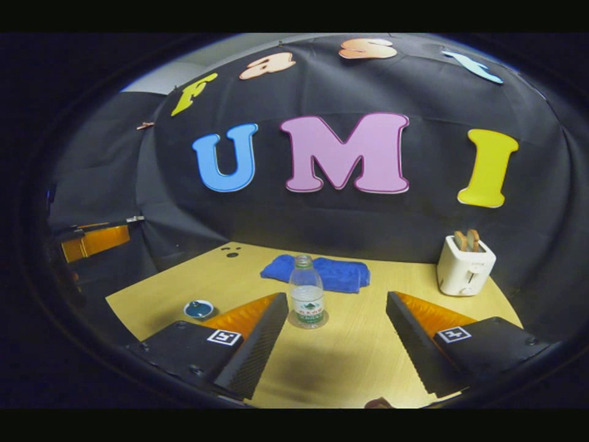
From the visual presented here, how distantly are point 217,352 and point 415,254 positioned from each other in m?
0.711

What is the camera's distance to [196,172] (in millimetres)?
810

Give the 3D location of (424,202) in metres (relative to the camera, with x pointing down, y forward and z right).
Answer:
(-0.074, 0.528, 0.396)

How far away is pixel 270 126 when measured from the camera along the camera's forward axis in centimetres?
62.9

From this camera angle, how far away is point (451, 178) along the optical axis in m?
0.460

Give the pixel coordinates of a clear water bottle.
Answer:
(307, 292)

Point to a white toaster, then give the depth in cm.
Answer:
(464, 265), 36.2 cm

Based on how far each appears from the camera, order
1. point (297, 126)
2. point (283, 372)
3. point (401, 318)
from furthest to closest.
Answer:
point (297, 126), point (283, 372), point (401, 318)

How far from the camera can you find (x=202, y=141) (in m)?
0.719

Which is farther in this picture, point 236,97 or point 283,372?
point 236,97

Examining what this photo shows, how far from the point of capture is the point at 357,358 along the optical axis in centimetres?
29.5

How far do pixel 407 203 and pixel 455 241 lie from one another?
0.705ft

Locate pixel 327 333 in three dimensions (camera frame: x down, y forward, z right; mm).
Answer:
(285, 387, 65)

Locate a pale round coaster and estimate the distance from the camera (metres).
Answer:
(323,321), 0.409 metres

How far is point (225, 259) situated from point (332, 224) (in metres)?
0.504

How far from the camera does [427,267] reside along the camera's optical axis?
23.90 inches

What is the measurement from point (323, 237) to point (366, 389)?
1.906 feet

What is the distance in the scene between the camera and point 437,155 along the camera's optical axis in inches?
17.91

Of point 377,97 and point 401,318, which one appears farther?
point 377,97

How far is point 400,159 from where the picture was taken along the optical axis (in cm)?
51.4
